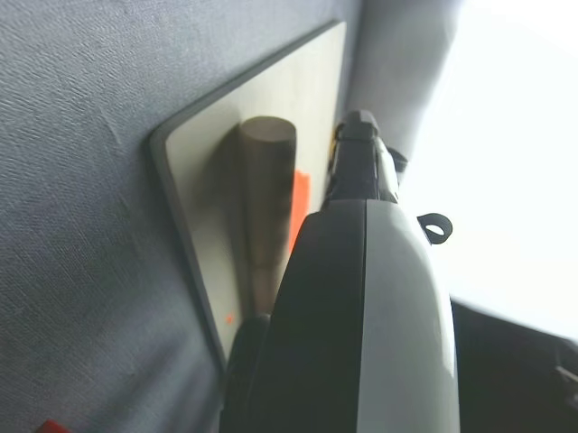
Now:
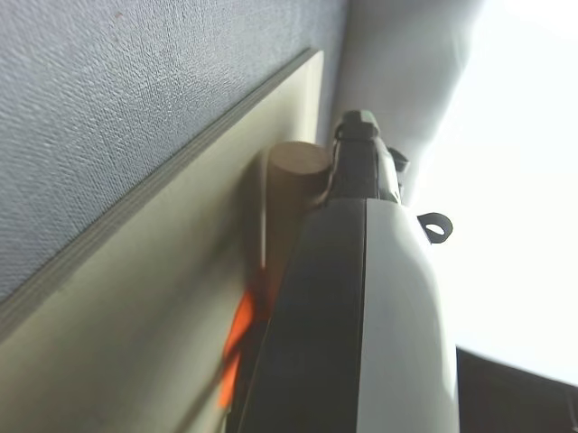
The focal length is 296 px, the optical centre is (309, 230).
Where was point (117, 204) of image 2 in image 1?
[252, 66]
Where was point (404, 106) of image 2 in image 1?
[405, 75]
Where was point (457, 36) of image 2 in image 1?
[446, 20]
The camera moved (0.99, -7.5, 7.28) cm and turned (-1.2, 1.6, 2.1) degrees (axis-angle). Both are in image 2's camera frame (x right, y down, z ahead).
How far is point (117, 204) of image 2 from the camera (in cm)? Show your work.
In image 1: (252, 66)
Lens distortion: small
With the camera's turn undone = (252, 66) rotated by (1.2, -1.6, -2.1) degrees = (236, 59)
Shift in y = 59 - 204 = -145 px
Pixels from centre = 59 - 230 = -171 px
Depth = (focal length * move down - pixels from centre * move ahead) / shift = (296 * (-7.5) - (-171) * 7.28) / (-145) = (-2220 - (-1244.88)) / (-145) = -975.12 / (-145) = 6.7 cm
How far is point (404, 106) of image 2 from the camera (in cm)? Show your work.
In image 1: (405, 75)
Lens distortion: small
With the camera's turn undone = (405, 75) rotated by (1.2, -1.6, -2.1) degrees = (391, 65)
Shift in y = 65 - 106 = -41 px
Pixels from centre = 65 - 230 = -165 px
Depth = (focal length * move down - pixels from centre * move ahead) / shift = (296 * (-7.5) - (-165) * 7.28) / (-41) = (-2220 - (-1201.2)) / (-41) = -1018.8 / (-41) = 24.8 cm
